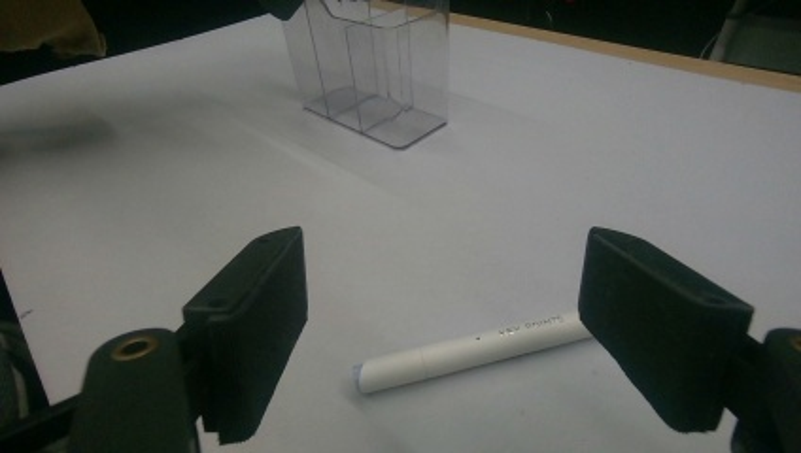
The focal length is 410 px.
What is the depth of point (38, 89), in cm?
43.6
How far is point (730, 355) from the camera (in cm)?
6.6
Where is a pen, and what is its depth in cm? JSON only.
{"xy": [473, 355], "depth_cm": 16.4}
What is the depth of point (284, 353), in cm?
8.3
